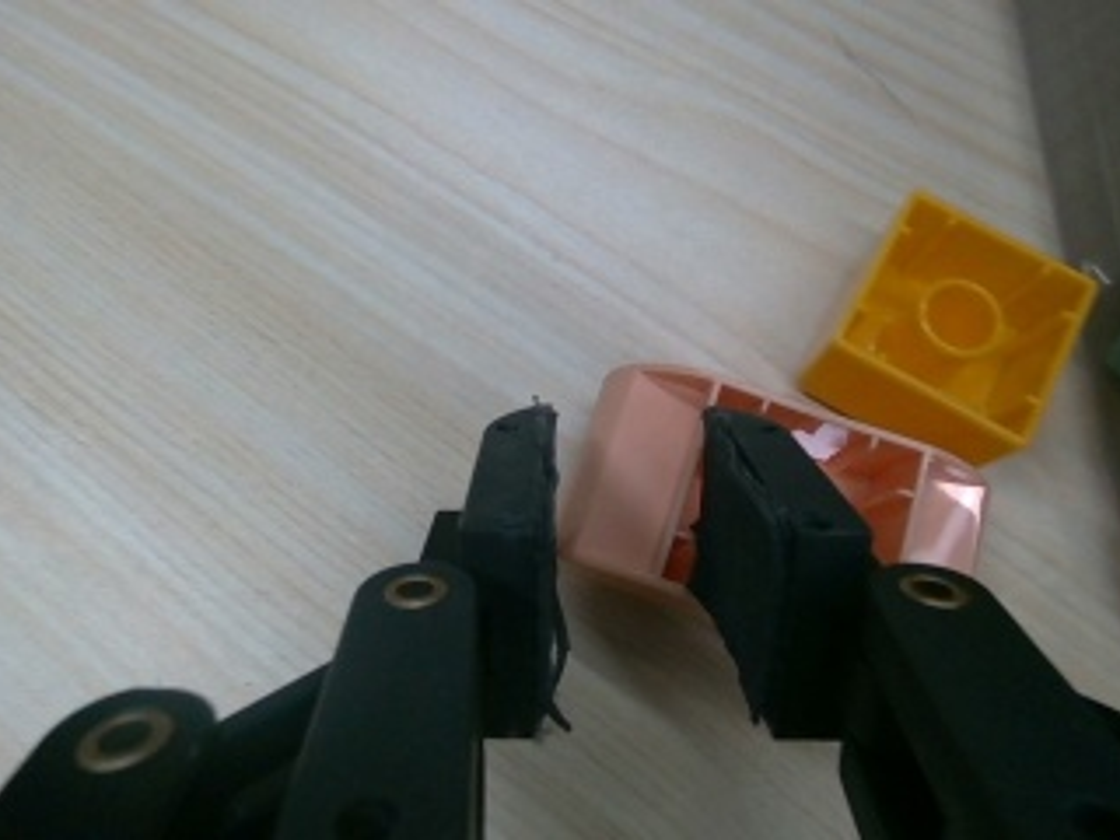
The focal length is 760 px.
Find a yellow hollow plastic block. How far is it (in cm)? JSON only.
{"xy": [953, 327], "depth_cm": 12.2}
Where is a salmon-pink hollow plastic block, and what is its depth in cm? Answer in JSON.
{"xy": [635, 484], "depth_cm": 9.7}
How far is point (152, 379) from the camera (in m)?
0.133
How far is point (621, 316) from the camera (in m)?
0.139
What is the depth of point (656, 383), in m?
0.102
